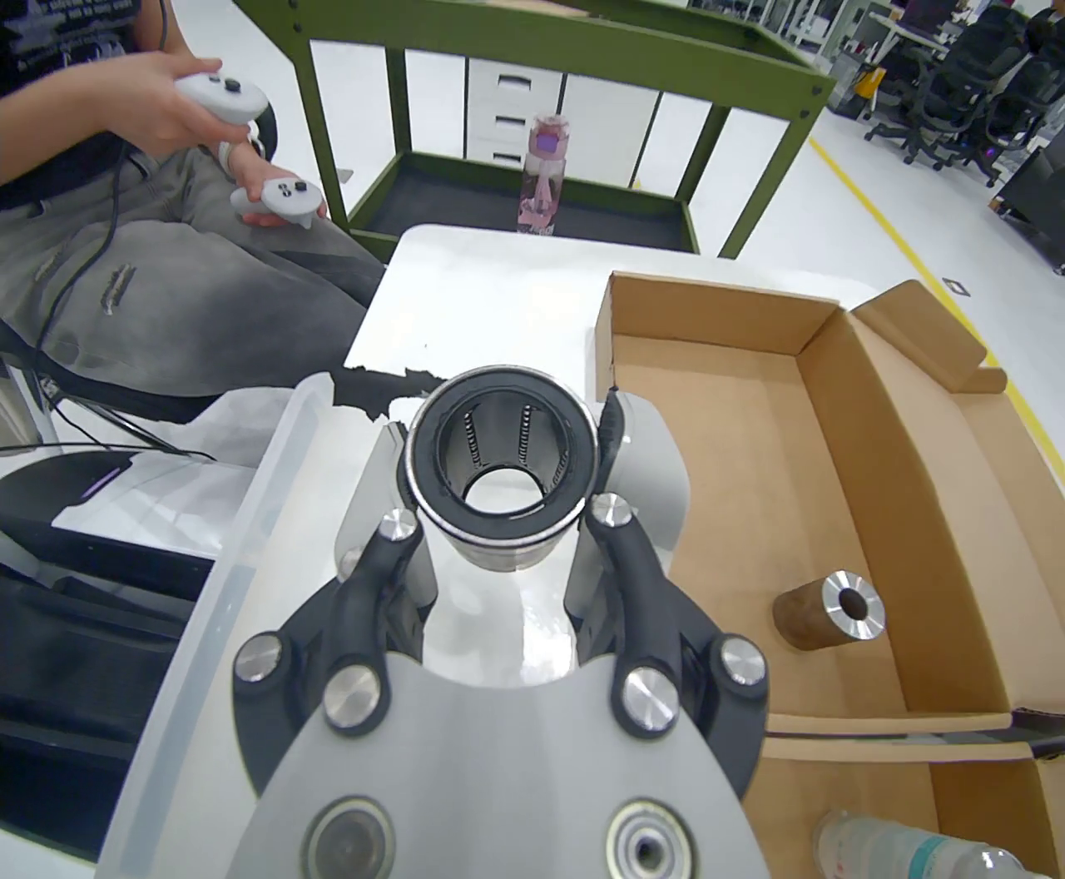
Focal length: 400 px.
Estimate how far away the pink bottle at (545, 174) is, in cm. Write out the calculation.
Actual size ≈ 7.4 cm
Edges: (523, 171), (563, 177)
Size in the image = sqrt((563 - 523)^2 + (177 - 171)^2) = 40 px
Depth = focal length * actual size / size in the image = 400 * 7.4 / 40 = 74.0 cm
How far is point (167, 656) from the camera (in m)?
0.481
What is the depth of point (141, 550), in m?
0.469
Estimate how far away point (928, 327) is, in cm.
35.0
